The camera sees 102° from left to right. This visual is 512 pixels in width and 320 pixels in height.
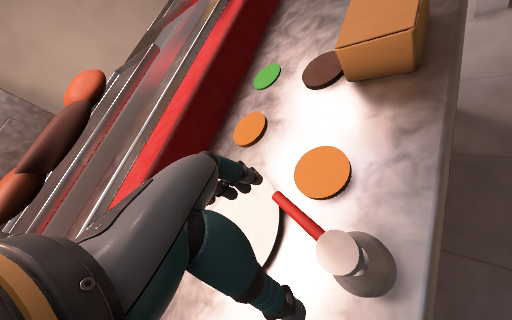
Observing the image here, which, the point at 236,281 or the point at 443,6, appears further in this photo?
the point at 443,6

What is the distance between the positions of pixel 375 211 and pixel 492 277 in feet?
2.89

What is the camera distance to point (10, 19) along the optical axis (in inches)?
78.84

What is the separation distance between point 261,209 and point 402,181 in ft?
0.83

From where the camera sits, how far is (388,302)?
0.27 metres

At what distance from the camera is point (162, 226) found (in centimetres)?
7.9

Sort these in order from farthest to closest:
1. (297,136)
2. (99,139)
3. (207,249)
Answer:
1. (99,139)
2. (297,136)
3. (207,249)

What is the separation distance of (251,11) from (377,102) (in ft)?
2.38

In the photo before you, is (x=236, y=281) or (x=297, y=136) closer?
(x=236, y=281)

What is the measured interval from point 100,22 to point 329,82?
320.2 cm

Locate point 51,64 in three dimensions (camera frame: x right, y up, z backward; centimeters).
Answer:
(-217.0, 101.3, -222.8)

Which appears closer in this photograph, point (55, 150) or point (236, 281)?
point (236, 281)

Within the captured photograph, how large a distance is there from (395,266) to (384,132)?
216 mm

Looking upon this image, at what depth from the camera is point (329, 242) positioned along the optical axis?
8.80 inches

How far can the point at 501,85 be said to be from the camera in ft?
3.31

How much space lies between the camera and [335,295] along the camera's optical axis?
0.998 feet

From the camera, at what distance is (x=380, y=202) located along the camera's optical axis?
1.064 feet

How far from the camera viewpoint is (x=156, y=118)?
576 mm

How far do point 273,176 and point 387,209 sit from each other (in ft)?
0.74

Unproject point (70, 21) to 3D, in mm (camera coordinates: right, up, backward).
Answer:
(-2039, 1523, -2309)

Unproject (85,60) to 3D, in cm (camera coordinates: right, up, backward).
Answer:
(-197.1, 115.0, -242.8)

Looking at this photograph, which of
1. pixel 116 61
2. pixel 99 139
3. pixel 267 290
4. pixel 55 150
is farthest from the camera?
pixel 116 61

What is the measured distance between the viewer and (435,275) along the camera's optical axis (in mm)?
259
